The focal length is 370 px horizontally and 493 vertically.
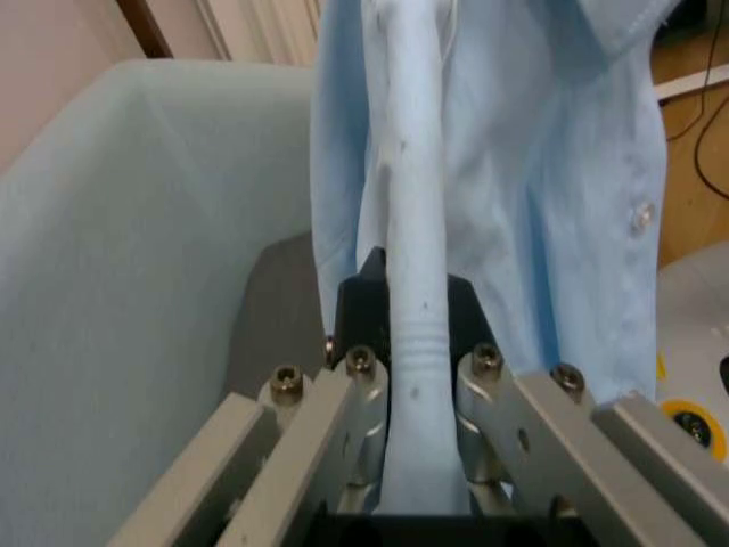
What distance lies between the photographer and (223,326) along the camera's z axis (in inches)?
27.72

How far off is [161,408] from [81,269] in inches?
7.30

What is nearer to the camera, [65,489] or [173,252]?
[65,489]

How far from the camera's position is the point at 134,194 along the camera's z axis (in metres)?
0.577

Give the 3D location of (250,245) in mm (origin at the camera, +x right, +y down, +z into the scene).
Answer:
(-224, -47, 752)

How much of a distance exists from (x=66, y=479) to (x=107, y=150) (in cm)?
34.5

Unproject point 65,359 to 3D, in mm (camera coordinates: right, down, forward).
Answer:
(-355, 75, 441)

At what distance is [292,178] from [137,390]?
365 mm

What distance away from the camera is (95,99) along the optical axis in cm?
58.6

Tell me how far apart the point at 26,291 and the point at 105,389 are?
0.125 m

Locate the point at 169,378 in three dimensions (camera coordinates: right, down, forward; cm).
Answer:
(-30.1, 12.1, 57.8)

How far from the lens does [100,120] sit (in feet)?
1.847

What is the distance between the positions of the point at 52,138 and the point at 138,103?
0.133m

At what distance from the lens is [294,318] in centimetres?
67.3

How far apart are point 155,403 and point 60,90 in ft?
1.416

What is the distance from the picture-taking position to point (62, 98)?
615 millimetres

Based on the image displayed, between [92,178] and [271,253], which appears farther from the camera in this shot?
[271,253]

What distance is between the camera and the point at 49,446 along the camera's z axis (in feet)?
1.341

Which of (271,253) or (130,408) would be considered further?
(271,253)

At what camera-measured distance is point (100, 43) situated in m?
0.709

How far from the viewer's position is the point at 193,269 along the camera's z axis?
0.664m
